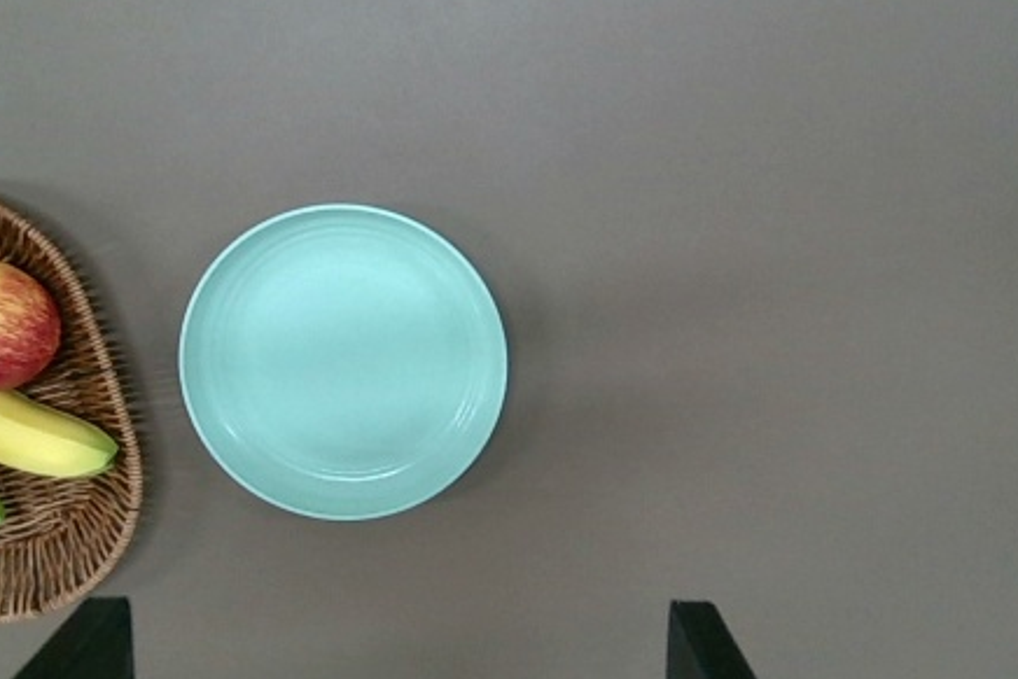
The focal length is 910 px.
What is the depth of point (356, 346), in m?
0.564
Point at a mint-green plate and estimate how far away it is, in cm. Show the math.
Position in the image: (344, 362)
Edge pixels: (228, 247), (459, 478)
Span in the image = √((459 - 228)² + (478 - 247)²) = 327 px
Physical span ≈ 19.9 cm
Depth = focal length × physical span / span in the image = 910 × 19.9 / 327 = 55.4 cm
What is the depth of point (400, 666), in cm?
60.9
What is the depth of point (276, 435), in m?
0.572
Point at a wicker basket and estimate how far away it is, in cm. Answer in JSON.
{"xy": [10, 558], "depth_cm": 58.1}
